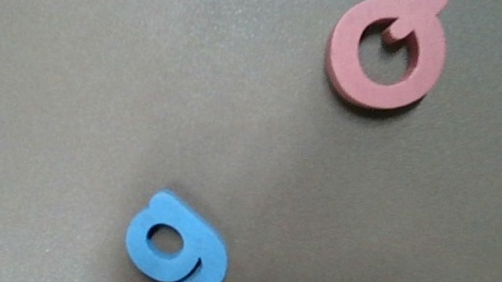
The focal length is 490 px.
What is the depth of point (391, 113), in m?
0.15
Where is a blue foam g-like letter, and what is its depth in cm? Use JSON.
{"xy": [197, 267], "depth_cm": 15.2}
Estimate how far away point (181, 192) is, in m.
0.15
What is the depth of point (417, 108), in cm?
14.8
